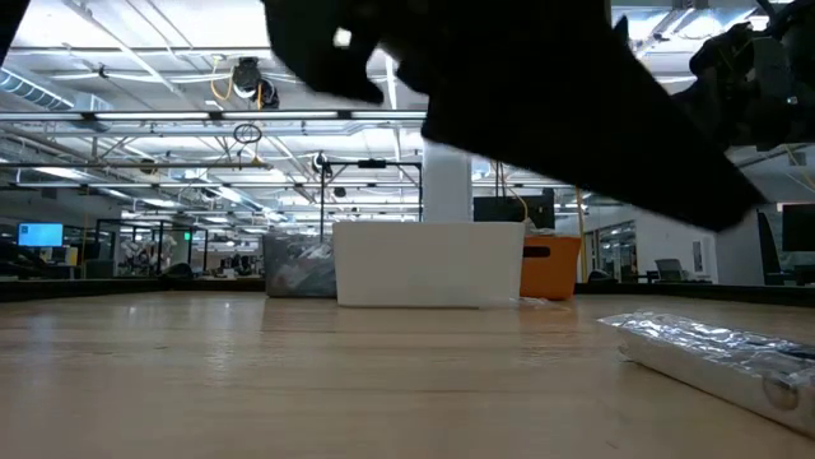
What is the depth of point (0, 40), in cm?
34.5
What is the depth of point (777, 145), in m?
0.393
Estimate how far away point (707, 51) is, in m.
0.413
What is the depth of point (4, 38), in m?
0.346
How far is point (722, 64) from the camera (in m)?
0.399
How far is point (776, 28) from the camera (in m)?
0.372
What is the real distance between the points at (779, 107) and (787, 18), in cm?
10.5
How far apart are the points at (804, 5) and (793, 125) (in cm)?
12.1
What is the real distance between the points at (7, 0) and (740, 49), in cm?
59.8
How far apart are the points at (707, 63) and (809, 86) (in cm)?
8.4
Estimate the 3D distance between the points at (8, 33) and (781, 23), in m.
0.703
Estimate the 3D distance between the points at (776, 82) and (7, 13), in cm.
60.8
